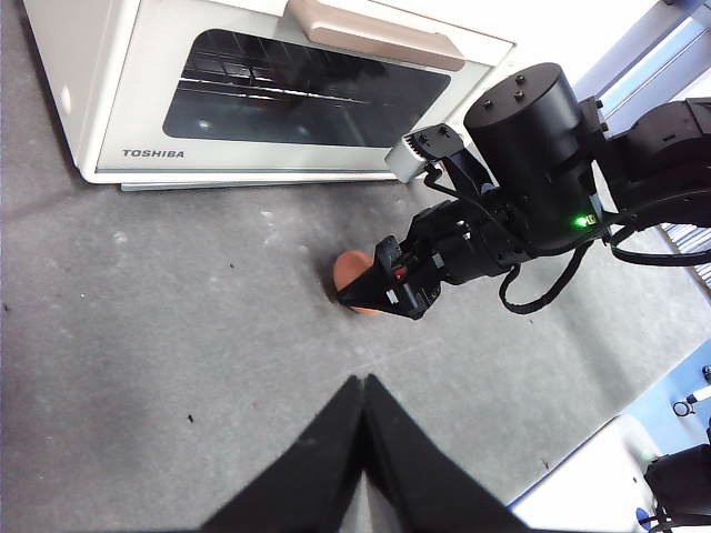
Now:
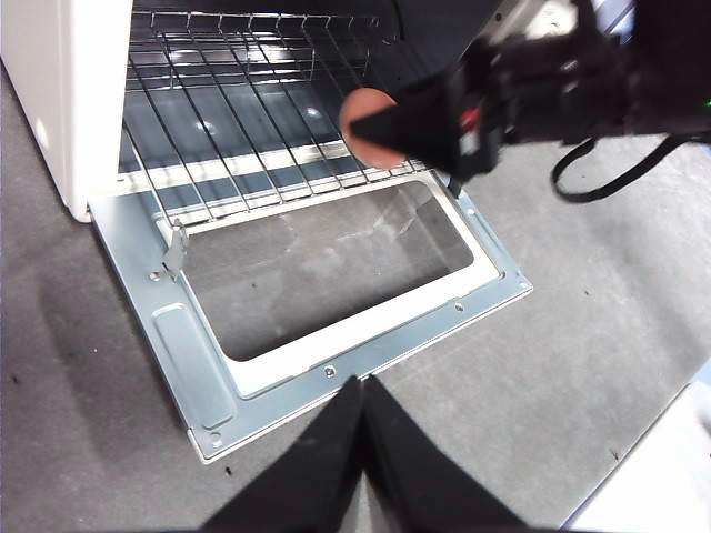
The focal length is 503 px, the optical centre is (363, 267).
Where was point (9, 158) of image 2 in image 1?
[26, 123]
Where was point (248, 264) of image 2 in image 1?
[229, 247]
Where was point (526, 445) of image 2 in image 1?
[464, 442]
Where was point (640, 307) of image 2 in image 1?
[579, 341]
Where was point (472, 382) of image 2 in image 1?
[421, 379]
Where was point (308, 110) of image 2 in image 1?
[299, 127]
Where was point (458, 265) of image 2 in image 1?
hidden
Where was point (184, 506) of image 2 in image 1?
[146, 442]
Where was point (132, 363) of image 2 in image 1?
[114, 312]
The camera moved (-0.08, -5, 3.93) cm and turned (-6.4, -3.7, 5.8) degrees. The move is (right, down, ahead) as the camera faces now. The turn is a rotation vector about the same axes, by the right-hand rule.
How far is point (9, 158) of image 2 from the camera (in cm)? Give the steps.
Match in image 1: (26, 123)
Lens distortion: small
Without the rotation = (26, 123) rotated by (6.4, 3.7, -5.8) degrees = (45, 101)
Disparity in y = 101 - 158 = -57 px
Pixels from centre = 101 - 267 = -166 px
Depth = (focal length * move down - pixels from centre * move ahead) / disparity = (503 * (-5) - (-166) * 3.93) / (-57) = (-2515 - (-652.38)) / (-57) = -1862.62 / (-57) = 32.7 cm
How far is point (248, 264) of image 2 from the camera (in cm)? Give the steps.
Match in image 1: (229, 247)
Lens distortion: small
Without the rotation = (229, 247) rotated by (6.4, 3.7, -5.8) degrees = (258, 203)
Disparity in y = 203 - 264 = -61 px
Pixels from centre = 203 - 267 = -64 px
Depth = (focal length * move down - pixels from centre * move ahead) / disparity = (503 * (-5) - (-64) * 3.93) / (-61) = (-2515 - (-251.52)) / (-61) = -2263.48 / (-61) = 37.1 cm
